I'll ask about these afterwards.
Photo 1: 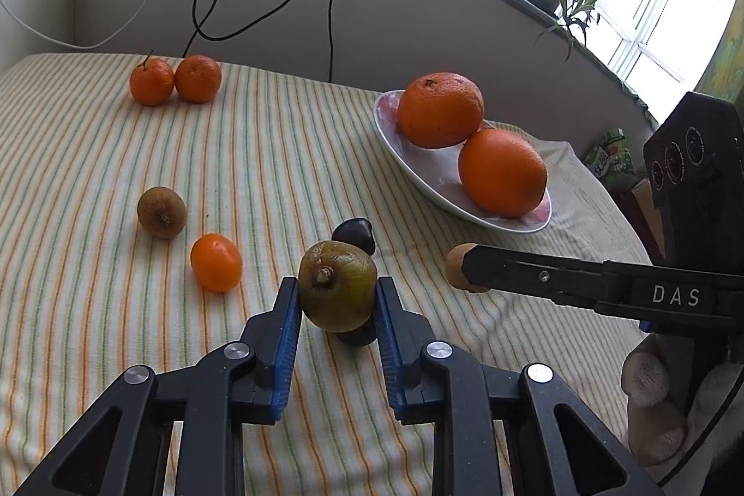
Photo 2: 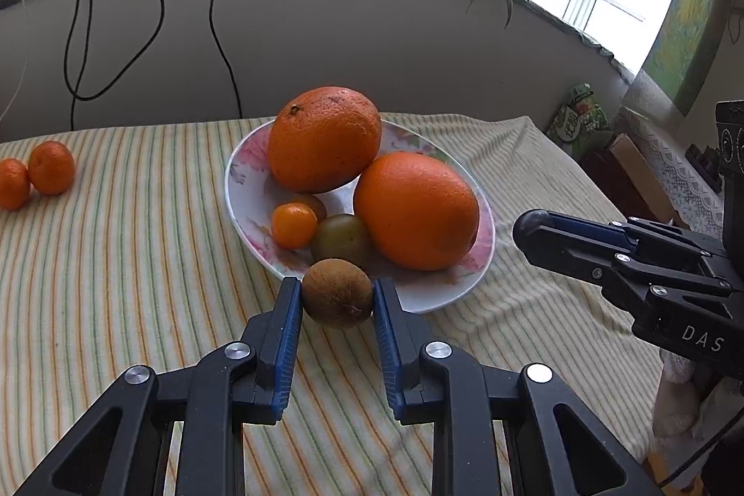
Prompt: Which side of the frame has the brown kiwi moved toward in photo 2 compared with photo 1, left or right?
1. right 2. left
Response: 1

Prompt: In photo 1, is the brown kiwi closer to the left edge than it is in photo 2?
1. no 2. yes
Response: 2

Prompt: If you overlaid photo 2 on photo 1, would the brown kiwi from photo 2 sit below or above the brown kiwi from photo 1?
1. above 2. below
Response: 2

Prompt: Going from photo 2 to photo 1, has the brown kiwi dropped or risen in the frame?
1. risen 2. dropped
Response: 1

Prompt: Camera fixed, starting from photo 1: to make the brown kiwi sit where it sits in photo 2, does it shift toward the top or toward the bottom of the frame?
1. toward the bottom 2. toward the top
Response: 1

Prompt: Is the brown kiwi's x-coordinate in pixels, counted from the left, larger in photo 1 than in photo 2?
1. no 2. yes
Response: 1

